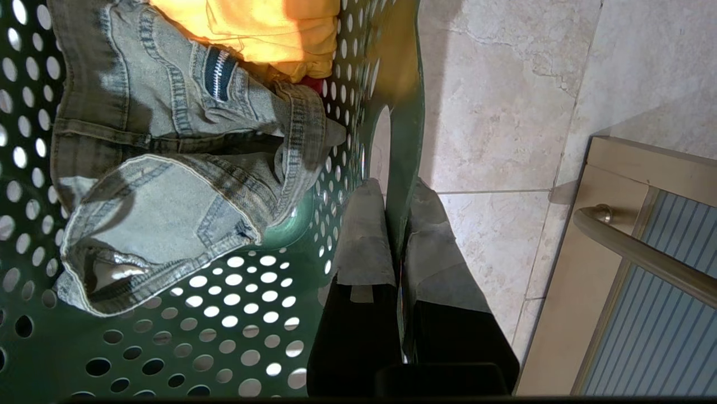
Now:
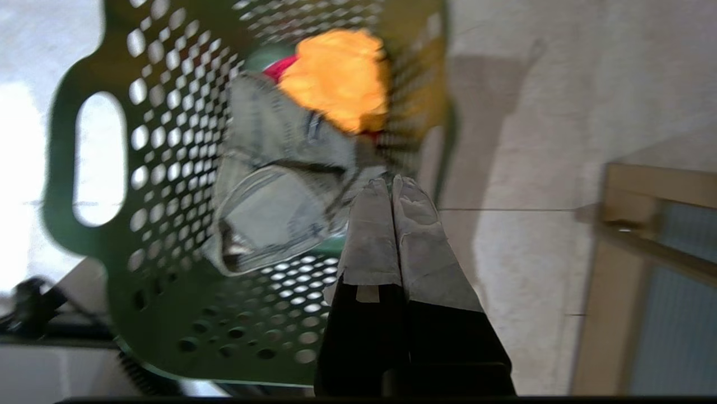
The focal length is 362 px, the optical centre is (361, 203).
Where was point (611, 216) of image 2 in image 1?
[590, 198]
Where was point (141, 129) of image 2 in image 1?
out of view
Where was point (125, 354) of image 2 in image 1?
out of view
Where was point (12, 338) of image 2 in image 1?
out of view
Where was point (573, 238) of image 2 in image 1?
[545, 220]
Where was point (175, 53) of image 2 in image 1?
out of view
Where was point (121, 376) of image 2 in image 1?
out of view
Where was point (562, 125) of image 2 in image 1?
[551, 88]
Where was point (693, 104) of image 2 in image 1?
[690, 67]
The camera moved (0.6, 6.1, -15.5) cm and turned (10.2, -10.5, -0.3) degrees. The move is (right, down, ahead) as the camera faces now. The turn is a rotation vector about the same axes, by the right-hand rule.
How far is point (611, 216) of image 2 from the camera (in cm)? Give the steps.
Same point in image 1: (590, 198)
Lens distortion: small
With the camera's turn undone = (590, 198) rotated by (-10.2, 10.5, 0.3) degrees = (701, 269)
Parallax in x = 701 − 611 = 90 px
Pixels from centre = 701 − 361 = 340 px
Depth = (focal length × move right − pixels from centre × move ahead) / parallax = (362 × 0.6 − 340 × (-15.5)) / 90 = (217.2 − (-5270)) / 90 = 5487.2 / 90 = 61.0 cm
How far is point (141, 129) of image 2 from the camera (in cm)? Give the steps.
Same point in image 1: out of view, so can't triangulate
Depth ≈ 31.6 cm
